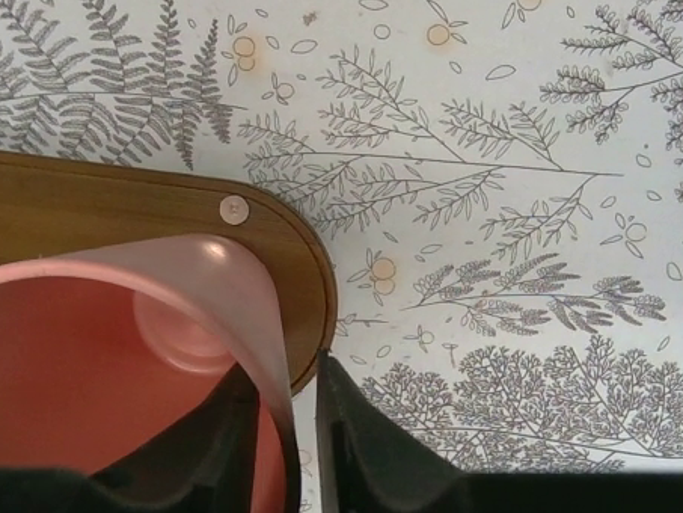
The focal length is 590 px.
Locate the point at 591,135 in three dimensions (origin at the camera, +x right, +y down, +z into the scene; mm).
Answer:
(101, -49, 252)

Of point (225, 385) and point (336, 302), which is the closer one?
point (225, 385)

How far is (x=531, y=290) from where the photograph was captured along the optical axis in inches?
10.34

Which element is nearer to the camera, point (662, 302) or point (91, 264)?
point (91, 264)

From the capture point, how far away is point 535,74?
24.8 centimetres

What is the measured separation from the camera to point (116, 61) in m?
0.246

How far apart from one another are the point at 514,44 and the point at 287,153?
0.330 ft

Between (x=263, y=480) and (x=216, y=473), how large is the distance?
2.32 inches

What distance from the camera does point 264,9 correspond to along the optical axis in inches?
9.60

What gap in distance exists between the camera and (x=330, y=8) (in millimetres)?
244

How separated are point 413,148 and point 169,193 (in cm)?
10.2

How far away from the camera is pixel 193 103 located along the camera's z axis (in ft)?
0.818

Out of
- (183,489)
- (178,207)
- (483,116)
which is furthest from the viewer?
(483,116)

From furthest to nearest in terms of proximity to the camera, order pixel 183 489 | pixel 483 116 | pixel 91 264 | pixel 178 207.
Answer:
pixel 483 116 → pixel 178 207 → pixel 91 264 → pixel 183 489

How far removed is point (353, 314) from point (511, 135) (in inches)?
3.93

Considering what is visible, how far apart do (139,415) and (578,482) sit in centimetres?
18.6

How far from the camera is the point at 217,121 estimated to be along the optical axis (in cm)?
25.1

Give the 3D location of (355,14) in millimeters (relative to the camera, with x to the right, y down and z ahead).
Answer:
(5, -97, 244)

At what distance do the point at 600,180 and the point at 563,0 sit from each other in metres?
0.072

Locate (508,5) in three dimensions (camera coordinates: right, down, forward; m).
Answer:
(0.065, -0.098, 0.244)

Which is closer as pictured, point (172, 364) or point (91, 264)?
point (91, 264)

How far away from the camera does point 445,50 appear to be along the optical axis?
9.72 inches

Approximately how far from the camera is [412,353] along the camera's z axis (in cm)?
26.7
